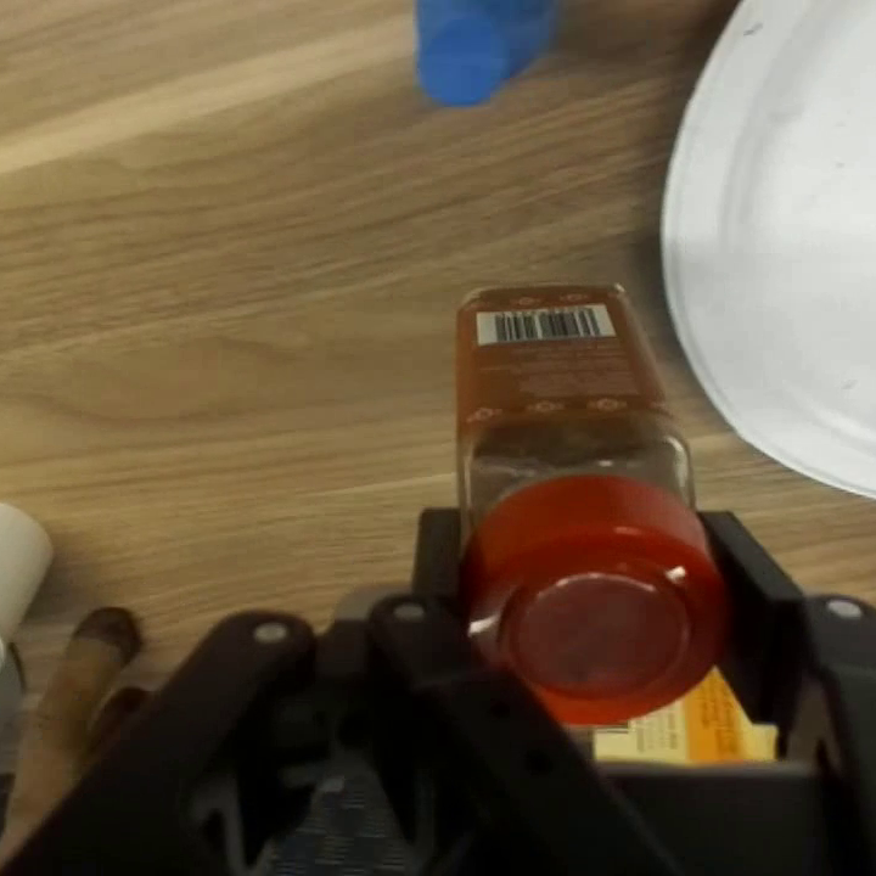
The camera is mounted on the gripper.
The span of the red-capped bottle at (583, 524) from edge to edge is 4 cm.
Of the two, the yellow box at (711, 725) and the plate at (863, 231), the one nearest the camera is the plate.
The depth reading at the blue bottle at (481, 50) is 16 cm.
